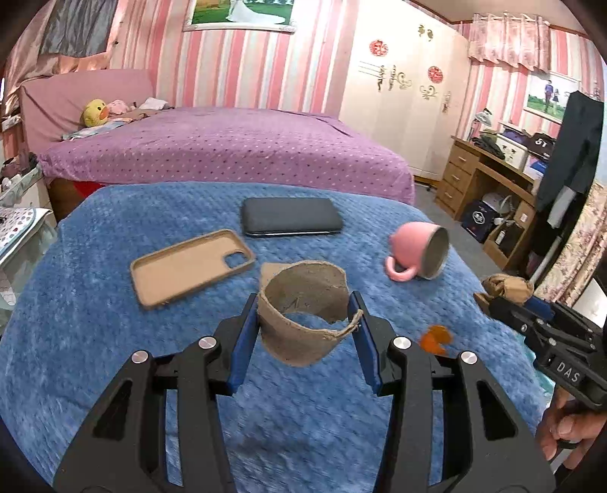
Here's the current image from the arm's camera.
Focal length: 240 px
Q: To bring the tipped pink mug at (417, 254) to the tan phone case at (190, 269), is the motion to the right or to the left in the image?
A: Left
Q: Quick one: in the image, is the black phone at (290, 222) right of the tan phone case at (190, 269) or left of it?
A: Right
